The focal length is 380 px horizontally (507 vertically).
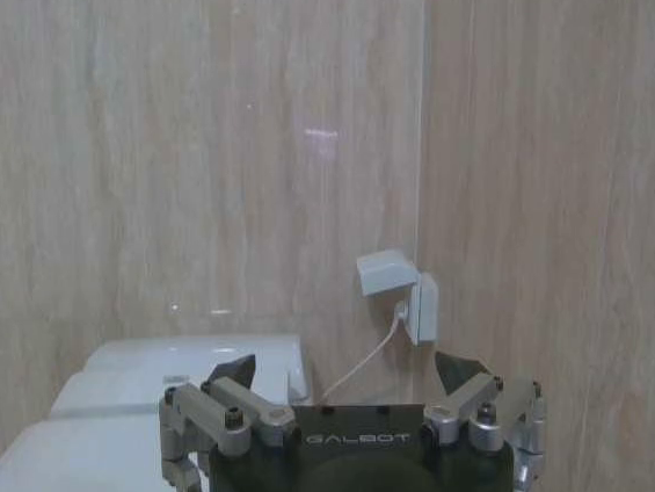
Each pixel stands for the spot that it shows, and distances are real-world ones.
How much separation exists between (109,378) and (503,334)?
2.131 feet

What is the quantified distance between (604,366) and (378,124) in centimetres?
59.2

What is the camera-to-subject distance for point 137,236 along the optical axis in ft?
2.80

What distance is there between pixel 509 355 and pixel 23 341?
3.356 feet

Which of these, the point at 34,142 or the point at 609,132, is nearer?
the point at 609,132

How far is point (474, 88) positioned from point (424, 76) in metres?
0.23

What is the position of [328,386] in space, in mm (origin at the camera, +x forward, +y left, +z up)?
(914, -2, -255)

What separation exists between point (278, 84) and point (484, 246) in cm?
50.2

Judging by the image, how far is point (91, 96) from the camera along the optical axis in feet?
2.68

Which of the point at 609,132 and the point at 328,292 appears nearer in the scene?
the point at 609,132

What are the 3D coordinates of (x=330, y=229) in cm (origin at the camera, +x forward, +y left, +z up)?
(87.2, -0.7, 3.0)

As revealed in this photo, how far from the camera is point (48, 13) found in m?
0.81

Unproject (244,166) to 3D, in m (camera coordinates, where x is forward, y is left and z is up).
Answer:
(0.844, 0.186, 0.133)

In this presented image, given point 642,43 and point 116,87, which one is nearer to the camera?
point 642,43

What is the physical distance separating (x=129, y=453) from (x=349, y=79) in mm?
668

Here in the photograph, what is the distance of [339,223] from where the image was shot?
0.87 meters

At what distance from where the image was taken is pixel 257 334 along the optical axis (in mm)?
894

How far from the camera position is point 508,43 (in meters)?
0.53

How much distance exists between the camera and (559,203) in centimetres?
42.4

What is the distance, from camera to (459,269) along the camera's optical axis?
0.67m

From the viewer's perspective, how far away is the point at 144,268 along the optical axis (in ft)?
2.83
